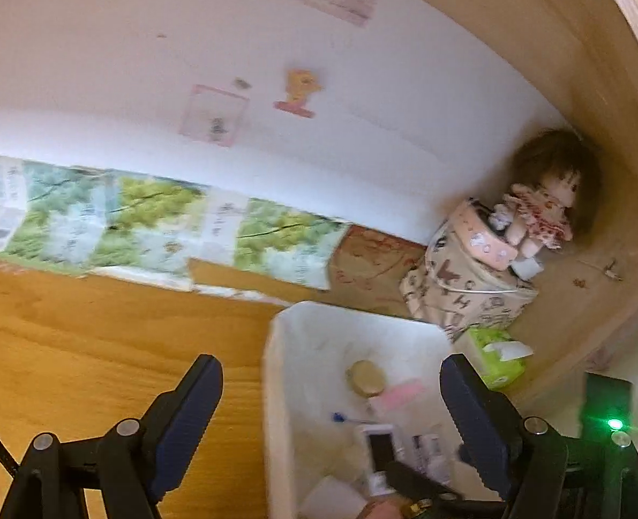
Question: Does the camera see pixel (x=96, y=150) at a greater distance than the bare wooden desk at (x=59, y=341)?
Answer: Yes.

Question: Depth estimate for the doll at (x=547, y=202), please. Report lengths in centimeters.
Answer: Roughly 42.0 centimeters from the viewpoint.

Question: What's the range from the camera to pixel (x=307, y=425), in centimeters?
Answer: 34.1 centimeters from the camera.

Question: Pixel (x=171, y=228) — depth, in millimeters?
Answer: It's roughly 454 millimeters from the lens.

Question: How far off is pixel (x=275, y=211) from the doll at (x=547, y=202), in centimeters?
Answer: Best guess: 42.2 centimeters.

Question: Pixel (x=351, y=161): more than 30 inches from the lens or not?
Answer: No.

